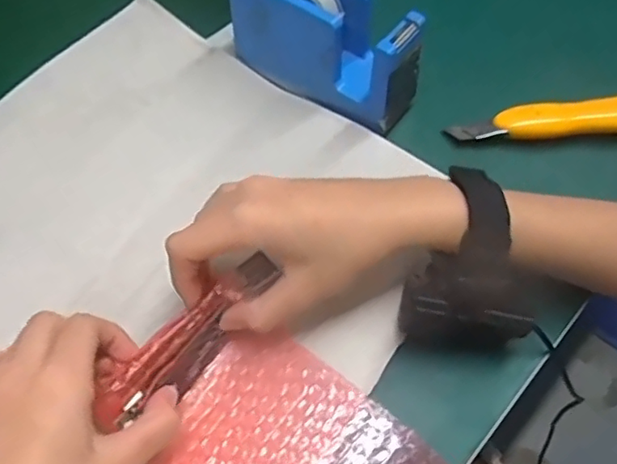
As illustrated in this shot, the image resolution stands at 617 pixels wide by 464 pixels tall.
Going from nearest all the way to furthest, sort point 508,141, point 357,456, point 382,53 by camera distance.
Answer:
point 357,456, point 382,53, point 508,141

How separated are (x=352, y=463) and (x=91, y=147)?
270 mm

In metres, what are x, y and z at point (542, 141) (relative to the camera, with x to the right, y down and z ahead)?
(0.175, -0.067, 0.433)

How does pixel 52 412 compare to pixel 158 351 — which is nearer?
pixel 52 412

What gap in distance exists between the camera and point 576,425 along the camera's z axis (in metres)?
1.103

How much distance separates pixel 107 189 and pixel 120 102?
6.9cm

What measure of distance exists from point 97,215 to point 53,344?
0.141 metres

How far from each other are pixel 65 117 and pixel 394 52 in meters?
0.227

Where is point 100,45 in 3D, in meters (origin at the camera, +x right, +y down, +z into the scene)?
(-0.146, -0.132, 0.465)

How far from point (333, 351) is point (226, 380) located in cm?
6.3

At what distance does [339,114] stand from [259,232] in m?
0.164

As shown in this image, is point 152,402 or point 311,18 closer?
point 152,402

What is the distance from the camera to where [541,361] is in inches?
13.52

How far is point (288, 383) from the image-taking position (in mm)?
325

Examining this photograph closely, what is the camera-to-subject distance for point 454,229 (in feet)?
0.983

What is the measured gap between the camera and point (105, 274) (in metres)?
0.383

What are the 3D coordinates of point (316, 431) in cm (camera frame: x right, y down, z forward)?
(0.5, 10.4, 31.0)

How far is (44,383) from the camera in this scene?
0.261 m

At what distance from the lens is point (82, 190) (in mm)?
411

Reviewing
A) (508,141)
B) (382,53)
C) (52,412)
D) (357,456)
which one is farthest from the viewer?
(508,141)

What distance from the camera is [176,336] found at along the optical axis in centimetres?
32.3

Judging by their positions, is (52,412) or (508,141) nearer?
(52,412)

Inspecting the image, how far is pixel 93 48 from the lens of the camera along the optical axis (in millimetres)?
463
